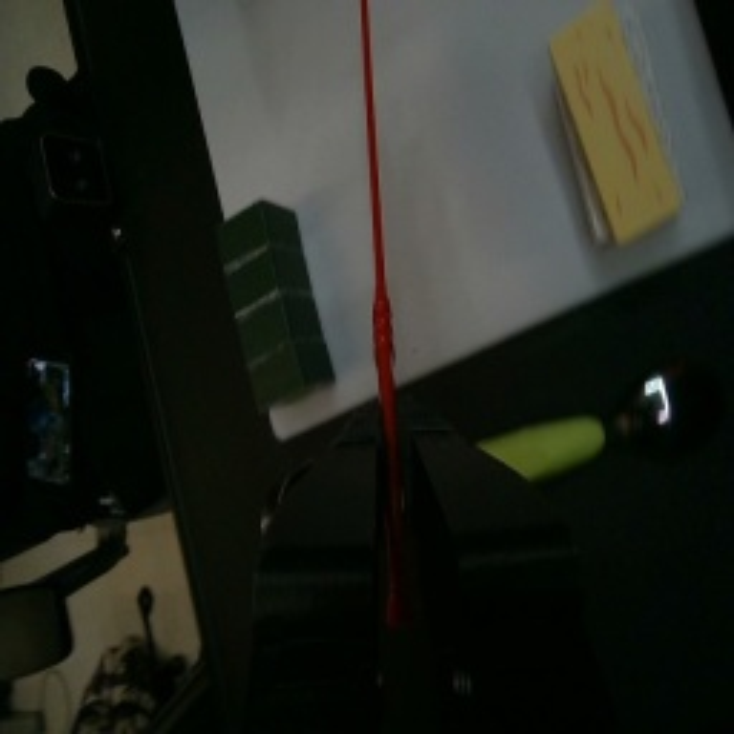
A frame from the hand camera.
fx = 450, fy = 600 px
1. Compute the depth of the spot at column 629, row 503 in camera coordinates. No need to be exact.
207 mm
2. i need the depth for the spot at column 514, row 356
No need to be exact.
227 mm
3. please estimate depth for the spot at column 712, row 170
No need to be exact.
193 mm
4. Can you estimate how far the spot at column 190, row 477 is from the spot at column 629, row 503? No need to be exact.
274 mm
